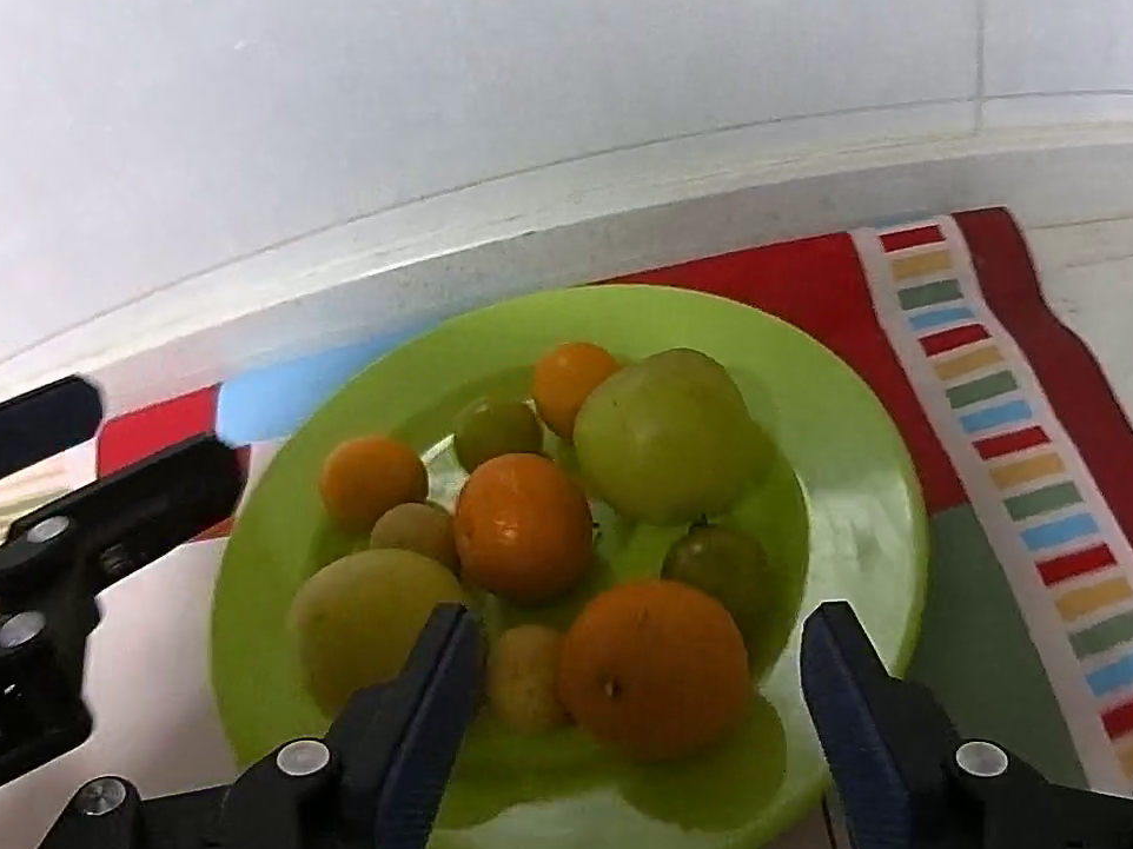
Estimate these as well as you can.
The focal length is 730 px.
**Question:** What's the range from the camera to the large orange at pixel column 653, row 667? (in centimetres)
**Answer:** 14.4

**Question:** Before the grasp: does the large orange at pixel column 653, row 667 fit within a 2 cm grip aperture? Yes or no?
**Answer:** No.

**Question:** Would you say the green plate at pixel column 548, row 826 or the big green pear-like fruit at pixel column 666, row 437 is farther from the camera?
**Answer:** big green pear-like fruit

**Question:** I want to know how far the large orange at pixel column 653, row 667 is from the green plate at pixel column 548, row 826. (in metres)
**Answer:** 0.051

